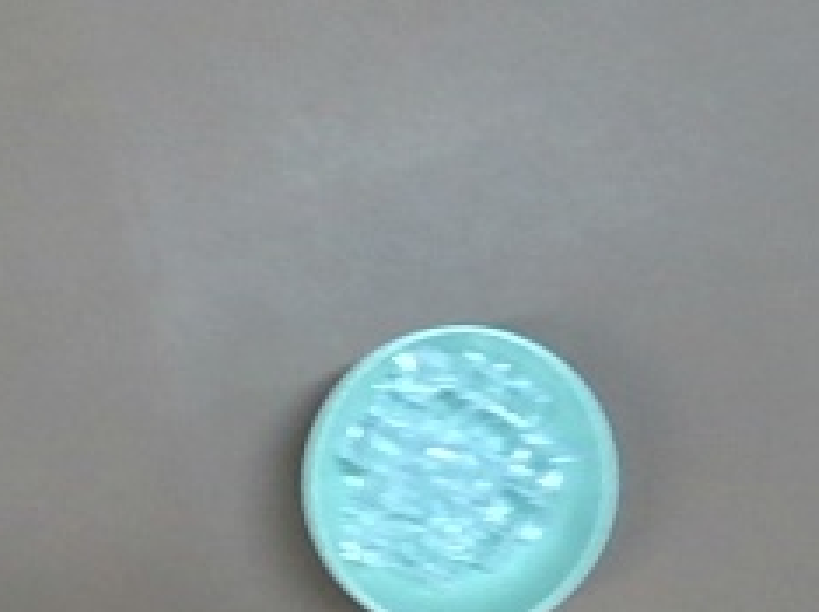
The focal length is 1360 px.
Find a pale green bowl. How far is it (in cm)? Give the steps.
Location: (463, 603)
Edges: (302, 482), (617, 482)
Size in the image = 617 - 302 = 315 px
Real size ≈ 13.8 cm
Distance from the camera = focal length · real size / size in the image = 1360 · 13.8 / 315 = 59.6 cm
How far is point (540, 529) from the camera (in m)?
0.609
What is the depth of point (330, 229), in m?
0.623
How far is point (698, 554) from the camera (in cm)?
64.6
